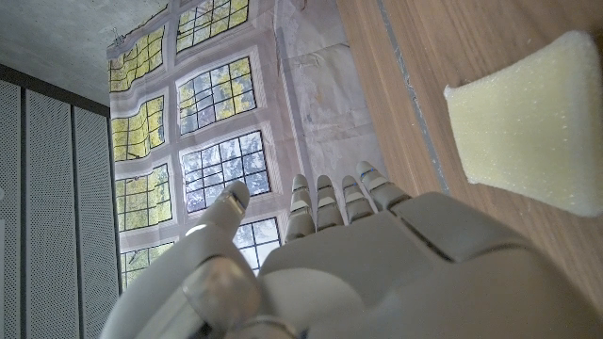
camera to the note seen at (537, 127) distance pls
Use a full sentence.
In this image, the depth of the note seen at (537, 127) is roughly 103 millimeters.
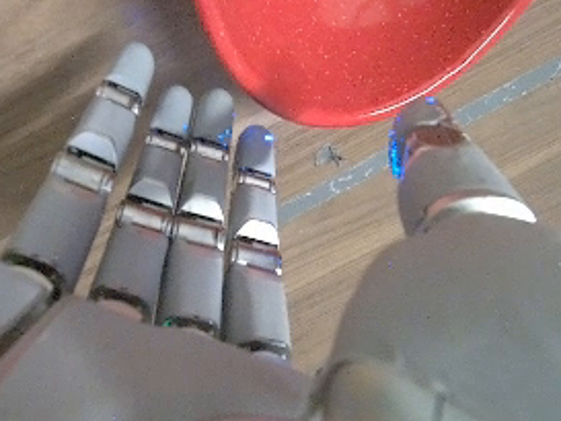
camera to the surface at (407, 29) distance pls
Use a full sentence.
In this image, the depth of the surface at (407, 29) is roughly 218 millimeters.
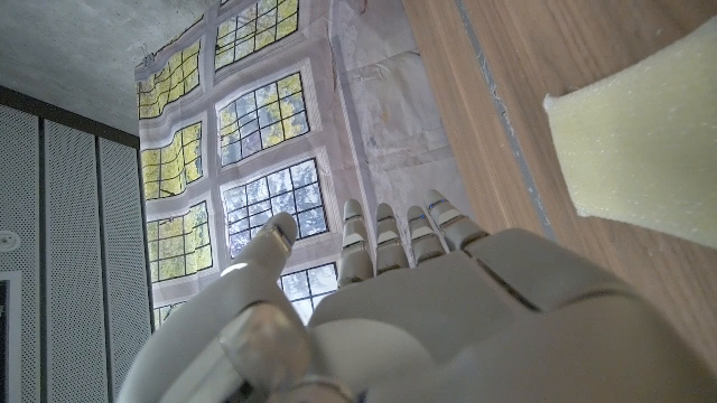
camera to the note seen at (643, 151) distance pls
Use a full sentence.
In this image, the depth of the note seen at (643, 151) is roughly 108 millimeters.
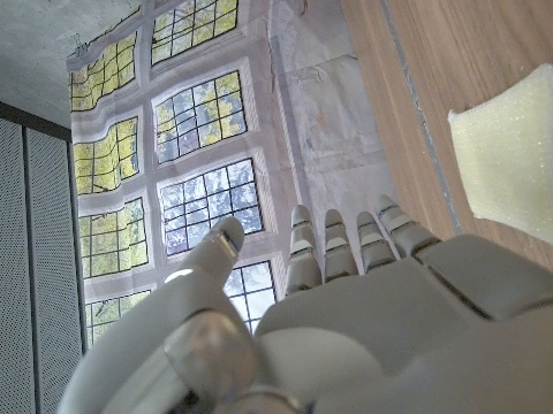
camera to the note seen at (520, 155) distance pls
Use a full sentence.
In this image, the depth of the note seen at (520, 155) is roughly 115 millimeters.
